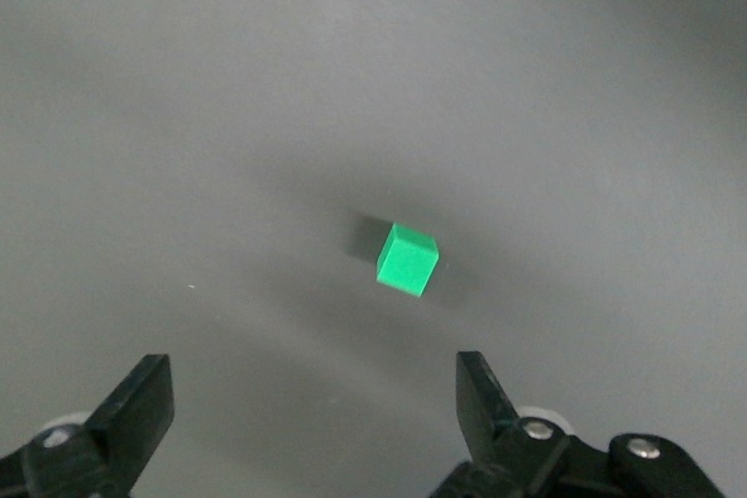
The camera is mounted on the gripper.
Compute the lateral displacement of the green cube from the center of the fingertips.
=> Right: 5.6 centimeters
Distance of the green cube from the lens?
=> 35.9 centimeters
